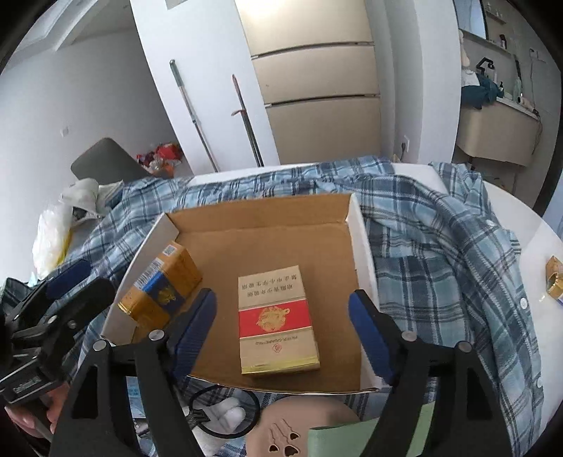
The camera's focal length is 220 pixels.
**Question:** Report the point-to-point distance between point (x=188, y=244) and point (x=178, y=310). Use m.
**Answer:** 0.099 m

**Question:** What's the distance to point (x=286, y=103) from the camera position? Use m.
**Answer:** 0.839 m

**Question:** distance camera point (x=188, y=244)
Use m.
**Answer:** 0.266 m

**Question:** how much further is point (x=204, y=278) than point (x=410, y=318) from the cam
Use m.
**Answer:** 0.075 m

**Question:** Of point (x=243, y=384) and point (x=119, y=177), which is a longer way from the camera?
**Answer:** point (x=119, y=177)

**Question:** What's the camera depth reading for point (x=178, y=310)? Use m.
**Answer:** 0.193 m

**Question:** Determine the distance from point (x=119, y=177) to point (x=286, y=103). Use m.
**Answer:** 0.859 m

